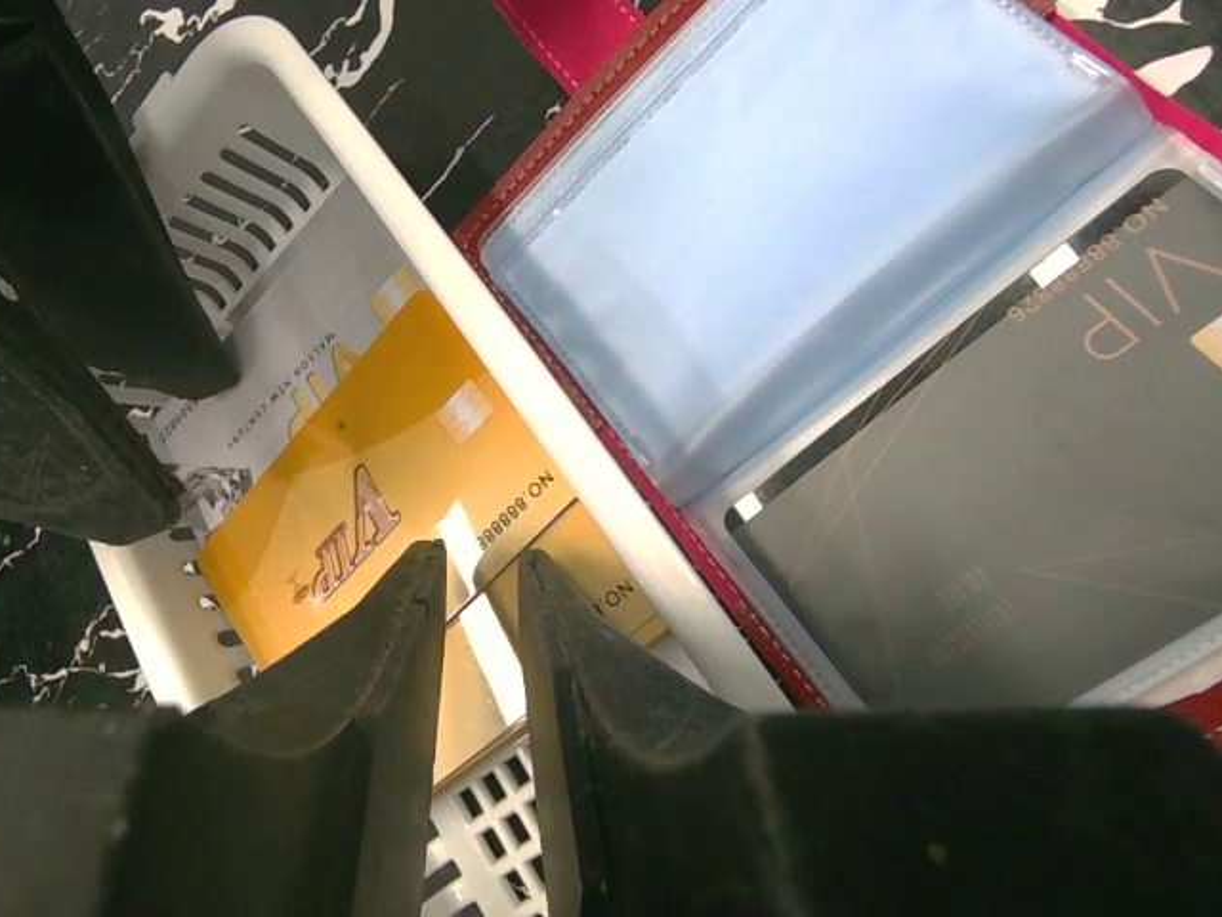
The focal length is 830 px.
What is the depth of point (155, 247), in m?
0.173
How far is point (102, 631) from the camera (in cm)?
24.5
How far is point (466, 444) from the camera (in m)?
0.159
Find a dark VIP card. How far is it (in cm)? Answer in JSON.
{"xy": [1056, 497], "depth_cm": 12.4}
